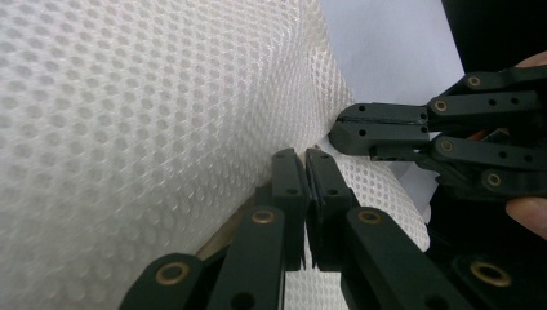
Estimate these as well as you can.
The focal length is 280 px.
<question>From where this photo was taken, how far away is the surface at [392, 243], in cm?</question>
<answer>Roughly 6.1 centimeters.</answer>
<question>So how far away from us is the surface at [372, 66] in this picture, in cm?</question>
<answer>Roughly 18.7 centimeters.</answer>
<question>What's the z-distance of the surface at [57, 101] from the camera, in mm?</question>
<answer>Roughly 69 millimeters.</answer>
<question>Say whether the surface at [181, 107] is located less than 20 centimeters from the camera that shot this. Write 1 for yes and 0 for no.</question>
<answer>1</answer>
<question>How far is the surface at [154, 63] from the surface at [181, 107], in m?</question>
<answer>Roughly 0.015 meters.</answer>
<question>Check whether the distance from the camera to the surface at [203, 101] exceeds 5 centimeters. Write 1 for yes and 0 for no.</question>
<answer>1</answer>
